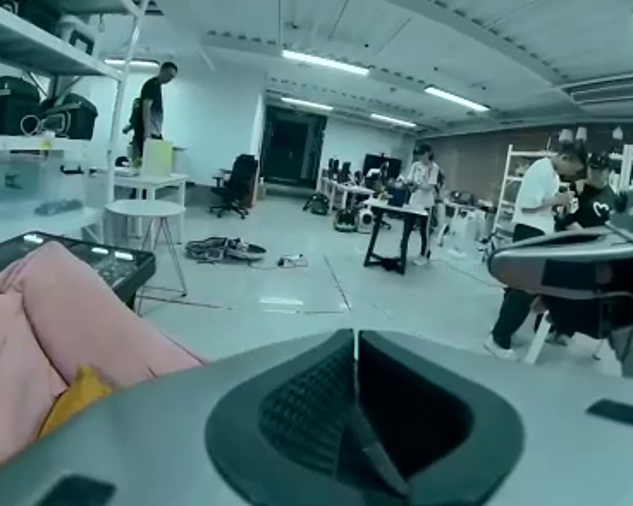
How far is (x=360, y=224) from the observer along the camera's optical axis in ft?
15.669

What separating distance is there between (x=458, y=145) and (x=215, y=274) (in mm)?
5260

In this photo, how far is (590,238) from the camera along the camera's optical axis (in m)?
0.144

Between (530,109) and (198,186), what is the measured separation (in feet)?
22.158

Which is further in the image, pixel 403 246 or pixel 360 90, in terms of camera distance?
pixel 360 90

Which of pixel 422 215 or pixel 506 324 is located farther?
pixel 422 215

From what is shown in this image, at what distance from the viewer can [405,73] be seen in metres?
3.571

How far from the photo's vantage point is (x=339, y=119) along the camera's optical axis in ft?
15.460

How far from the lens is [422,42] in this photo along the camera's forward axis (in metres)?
2.476

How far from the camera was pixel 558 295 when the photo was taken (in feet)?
0.446

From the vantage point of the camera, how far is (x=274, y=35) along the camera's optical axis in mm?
3078

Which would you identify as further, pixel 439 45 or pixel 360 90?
pixel 360 90

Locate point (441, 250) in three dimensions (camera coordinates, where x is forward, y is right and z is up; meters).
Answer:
(4.000, 2.048, -0.007)

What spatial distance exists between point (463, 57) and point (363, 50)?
150.5 centimetres

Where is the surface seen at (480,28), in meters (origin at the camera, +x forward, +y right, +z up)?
(1.768, 1.725, 2.368)

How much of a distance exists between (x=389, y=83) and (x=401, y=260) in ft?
10.394

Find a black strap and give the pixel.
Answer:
(387, 505)

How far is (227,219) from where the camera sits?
433.3 cm
